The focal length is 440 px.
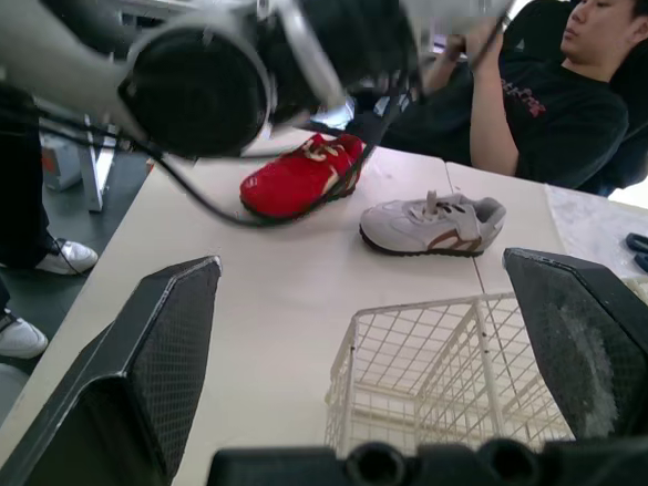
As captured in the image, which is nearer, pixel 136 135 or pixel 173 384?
pixel 173 384

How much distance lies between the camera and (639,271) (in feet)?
1.85

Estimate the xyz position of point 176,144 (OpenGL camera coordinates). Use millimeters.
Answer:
(-72, 48, -213)

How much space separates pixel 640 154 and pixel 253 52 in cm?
101.7

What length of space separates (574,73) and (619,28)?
104 millimetres

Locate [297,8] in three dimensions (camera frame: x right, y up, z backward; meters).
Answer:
(-0.012, 0.103, -0.191)

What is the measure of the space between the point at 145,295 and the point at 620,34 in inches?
41.76

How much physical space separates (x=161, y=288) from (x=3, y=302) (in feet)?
3.72

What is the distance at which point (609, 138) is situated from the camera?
0.84 meters

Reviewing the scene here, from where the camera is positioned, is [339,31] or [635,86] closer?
[339,31]

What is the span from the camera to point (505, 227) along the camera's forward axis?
573 mm

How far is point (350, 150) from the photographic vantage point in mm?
512

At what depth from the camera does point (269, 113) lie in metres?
0.21

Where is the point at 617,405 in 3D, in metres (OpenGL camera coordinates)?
(0.044, -0.025, -0.064)

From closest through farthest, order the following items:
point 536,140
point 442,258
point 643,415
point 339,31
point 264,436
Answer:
point 643,415 < point 339,31 < point 264,436 < point 442,258 < point 536,140

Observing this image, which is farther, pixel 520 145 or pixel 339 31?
pixel 520 145

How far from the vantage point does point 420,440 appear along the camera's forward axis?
331 mm

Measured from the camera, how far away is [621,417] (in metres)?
0.06

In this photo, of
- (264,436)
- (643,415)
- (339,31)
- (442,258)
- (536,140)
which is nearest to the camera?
(643,415)

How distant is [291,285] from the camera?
0.42 metres

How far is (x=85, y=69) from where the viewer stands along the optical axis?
0.21m

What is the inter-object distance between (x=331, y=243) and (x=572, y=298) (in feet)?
1.33
